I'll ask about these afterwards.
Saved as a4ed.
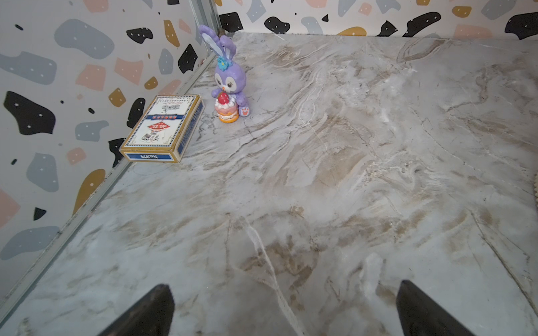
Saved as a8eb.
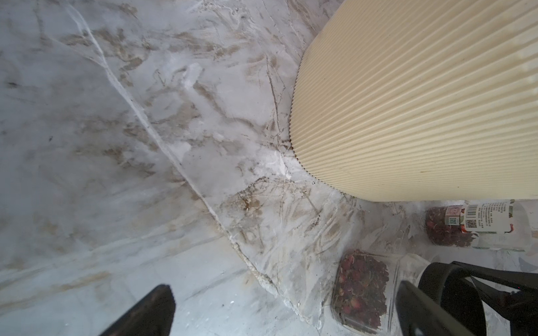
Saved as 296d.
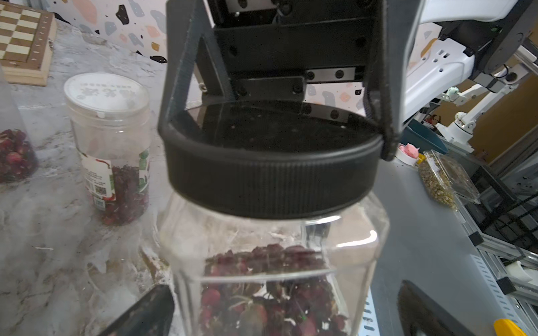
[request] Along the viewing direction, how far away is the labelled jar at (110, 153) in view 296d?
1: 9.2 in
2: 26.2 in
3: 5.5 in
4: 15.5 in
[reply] 1
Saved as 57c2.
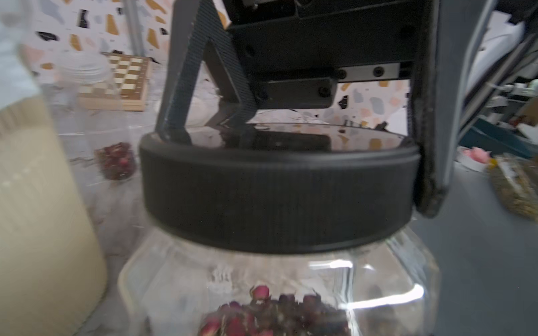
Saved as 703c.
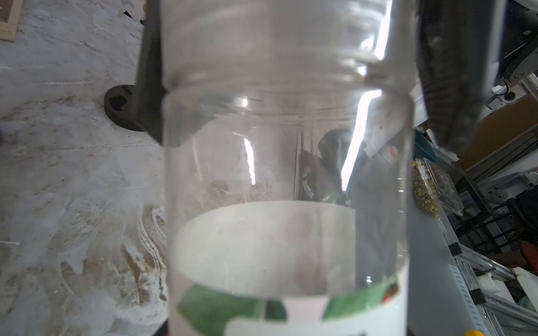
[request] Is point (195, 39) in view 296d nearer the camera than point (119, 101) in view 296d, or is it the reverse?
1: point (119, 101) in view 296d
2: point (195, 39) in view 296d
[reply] 2
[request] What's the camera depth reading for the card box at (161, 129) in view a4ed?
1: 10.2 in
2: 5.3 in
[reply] 1
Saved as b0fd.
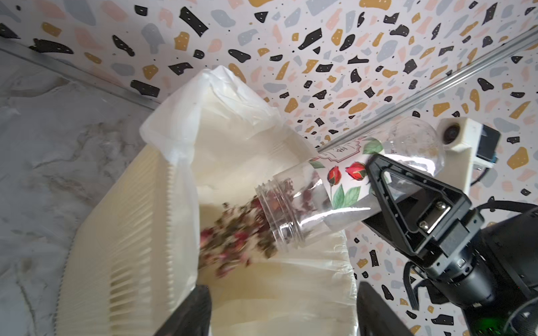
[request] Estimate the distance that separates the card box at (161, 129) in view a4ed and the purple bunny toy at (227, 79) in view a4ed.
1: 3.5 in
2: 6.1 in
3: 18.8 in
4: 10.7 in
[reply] 1
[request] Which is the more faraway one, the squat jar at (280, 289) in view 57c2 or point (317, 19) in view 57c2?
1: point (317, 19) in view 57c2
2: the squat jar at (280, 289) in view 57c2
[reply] 1
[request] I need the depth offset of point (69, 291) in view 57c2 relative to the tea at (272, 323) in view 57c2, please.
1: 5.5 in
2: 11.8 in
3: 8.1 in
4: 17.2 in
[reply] 1
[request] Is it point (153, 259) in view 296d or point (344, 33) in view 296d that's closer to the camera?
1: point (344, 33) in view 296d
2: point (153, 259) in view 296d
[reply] 1
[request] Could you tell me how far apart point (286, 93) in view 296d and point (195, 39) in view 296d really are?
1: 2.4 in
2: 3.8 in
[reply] 1
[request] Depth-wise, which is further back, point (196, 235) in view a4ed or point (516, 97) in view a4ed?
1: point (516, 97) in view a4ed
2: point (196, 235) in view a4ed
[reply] 1
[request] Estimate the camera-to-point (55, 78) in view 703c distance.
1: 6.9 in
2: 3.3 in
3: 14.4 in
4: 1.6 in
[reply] 3
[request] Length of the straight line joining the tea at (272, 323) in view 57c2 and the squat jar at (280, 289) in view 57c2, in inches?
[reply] 0.3 in
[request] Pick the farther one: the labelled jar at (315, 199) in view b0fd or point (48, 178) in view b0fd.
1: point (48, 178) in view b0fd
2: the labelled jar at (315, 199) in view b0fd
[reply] 1
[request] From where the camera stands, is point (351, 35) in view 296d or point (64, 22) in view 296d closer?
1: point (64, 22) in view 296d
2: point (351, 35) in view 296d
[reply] 2
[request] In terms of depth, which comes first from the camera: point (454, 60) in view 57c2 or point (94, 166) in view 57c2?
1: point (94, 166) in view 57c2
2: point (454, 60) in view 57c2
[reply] 2
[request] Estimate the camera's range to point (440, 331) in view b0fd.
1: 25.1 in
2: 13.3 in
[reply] 1
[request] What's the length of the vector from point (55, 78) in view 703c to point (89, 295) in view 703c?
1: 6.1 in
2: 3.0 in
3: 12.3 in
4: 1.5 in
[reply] 3
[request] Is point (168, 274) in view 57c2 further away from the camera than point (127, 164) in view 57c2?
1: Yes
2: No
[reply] 2
